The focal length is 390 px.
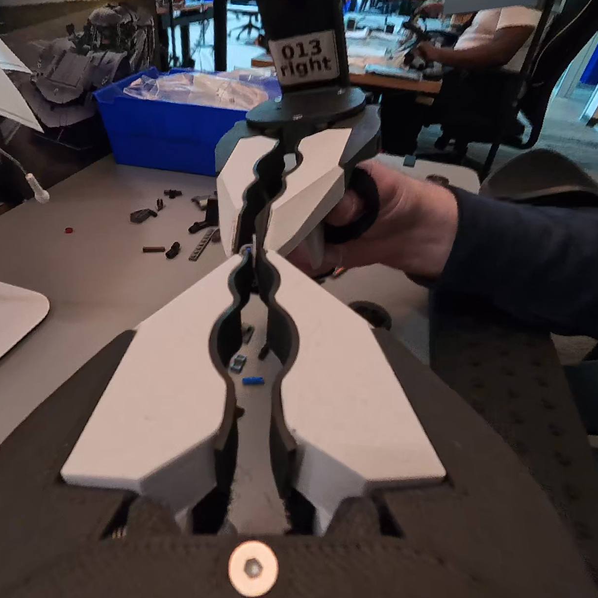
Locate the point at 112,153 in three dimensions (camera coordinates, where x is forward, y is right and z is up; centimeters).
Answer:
(61.6, -31.2, 24.1)

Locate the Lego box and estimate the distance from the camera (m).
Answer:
(70,27), 0.472 m

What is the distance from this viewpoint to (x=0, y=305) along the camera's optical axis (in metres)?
0.324

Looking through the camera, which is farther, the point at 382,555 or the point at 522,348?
the point at 522,348

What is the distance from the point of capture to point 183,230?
0.460 meters

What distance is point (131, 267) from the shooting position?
1.293 ft

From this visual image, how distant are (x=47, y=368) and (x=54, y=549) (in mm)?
287

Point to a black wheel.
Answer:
(366, 313)

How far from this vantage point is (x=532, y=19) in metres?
1.571

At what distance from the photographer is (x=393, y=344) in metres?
0.094

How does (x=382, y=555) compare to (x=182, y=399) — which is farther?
(x=182, y=399)

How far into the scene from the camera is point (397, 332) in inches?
14.51

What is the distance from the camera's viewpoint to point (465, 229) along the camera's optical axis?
12.23 inches

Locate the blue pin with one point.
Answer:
[254,382]

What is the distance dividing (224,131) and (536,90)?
6.238 feet

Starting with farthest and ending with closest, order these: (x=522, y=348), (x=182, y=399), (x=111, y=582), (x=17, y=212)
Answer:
(x=17, y=212)
(x=522, y=348)
(x=182, y=399)
(x=111, y=582)

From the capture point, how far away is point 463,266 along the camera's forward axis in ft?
1.060

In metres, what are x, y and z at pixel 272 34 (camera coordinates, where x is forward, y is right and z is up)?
(0.228, -0.017, 0.154)

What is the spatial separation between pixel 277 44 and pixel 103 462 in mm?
248

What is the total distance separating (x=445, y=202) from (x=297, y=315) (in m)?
0.243
